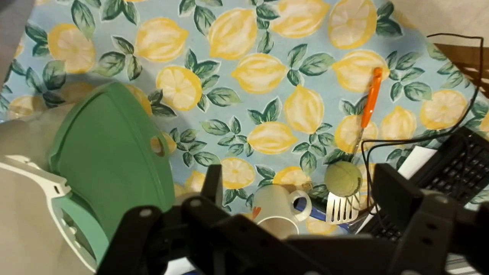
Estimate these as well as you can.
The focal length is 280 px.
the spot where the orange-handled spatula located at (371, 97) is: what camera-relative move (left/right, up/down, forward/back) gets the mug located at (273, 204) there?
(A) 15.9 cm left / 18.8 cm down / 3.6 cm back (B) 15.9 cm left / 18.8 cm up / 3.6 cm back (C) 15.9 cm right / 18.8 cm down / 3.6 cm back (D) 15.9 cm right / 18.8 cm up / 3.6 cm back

(D)

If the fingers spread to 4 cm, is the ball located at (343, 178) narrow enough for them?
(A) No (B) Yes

(A)

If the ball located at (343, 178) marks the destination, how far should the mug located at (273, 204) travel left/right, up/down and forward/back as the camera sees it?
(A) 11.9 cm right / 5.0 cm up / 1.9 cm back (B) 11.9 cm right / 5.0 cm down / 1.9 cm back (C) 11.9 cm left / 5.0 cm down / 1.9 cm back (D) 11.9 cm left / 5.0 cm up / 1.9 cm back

(A)

